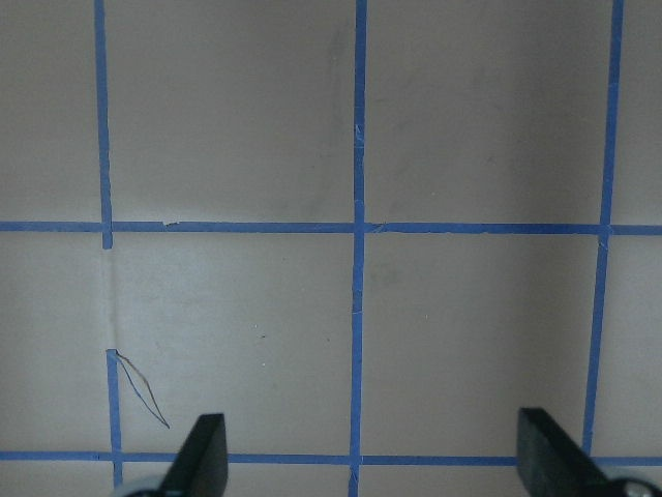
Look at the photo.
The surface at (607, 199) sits 46.3 centimeters from the camera.
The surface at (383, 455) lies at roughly 49.5 centimeters from the camera.
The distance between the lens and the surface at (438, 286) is 47.4 centimeters.
